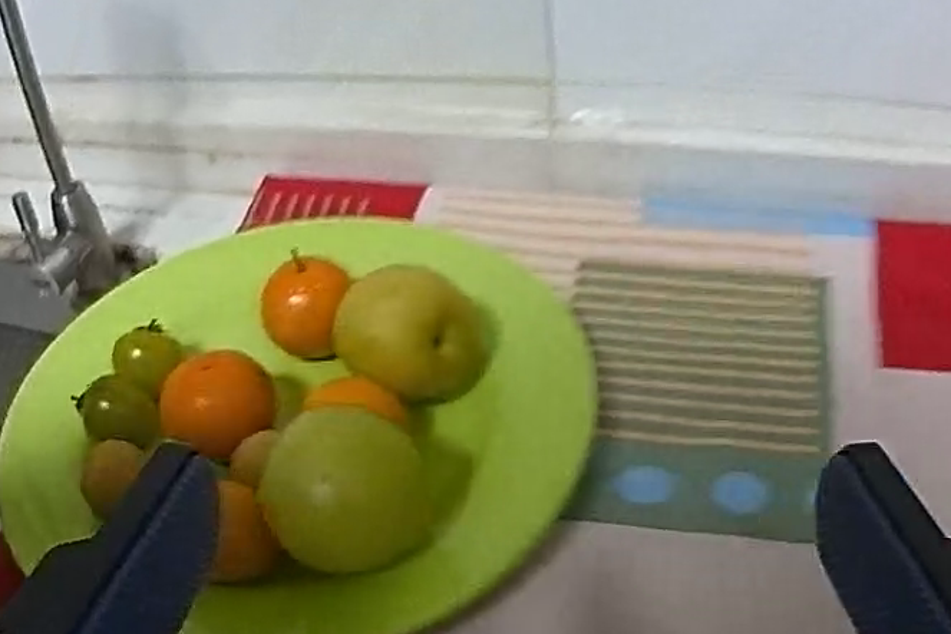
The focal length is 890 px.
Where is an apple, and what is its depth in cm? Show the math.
Location: (413, 333)
Edges: (345, 292), (481, 372)
Size in pixels = √((481 − 345)² + (372 − 292)²) = 158 px
Real size ≈ 5.5 cm
Distance from the camera = focal length × real size / size in pixels = 890 × 5.5 / 158 = 31.0 cm
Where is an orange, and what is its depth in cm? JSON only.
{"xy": [214, 398], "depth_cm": 27.7}
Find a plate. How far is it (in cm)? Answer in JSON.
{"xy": [517, 431], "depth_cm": 28.9}
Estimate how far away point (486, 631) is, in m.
0.236
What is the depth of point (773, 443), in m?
0.289
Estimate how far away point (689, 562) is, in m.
0.252
